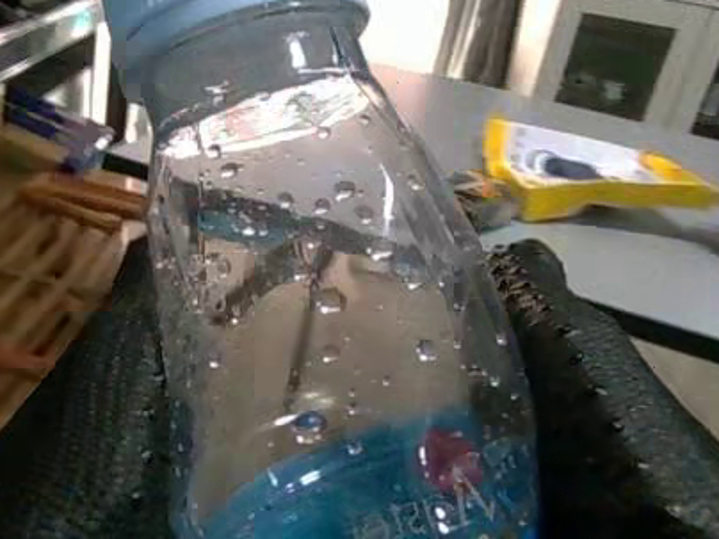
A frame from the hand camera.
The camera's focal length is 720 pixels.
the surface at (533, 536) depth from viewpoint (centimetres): 7
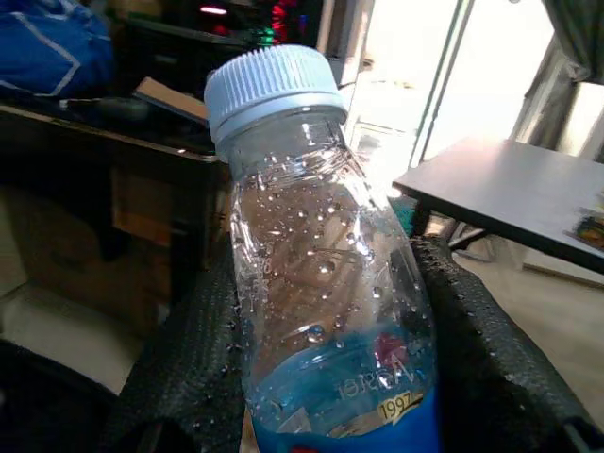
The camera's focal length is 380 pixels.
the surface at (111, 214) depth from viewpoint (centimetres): 84
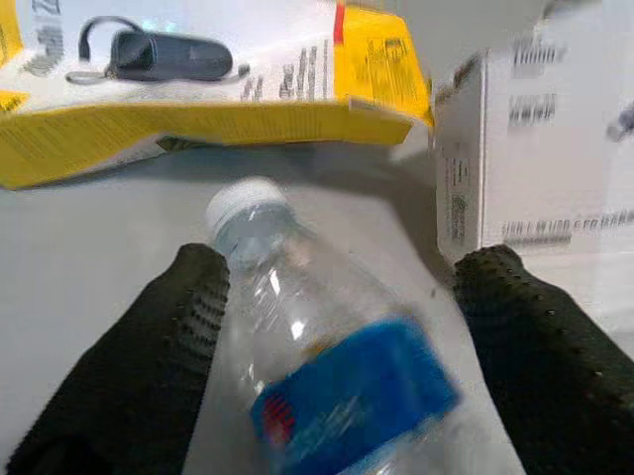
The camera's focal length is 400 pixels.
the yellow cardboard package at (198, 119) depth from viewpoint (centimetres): 15
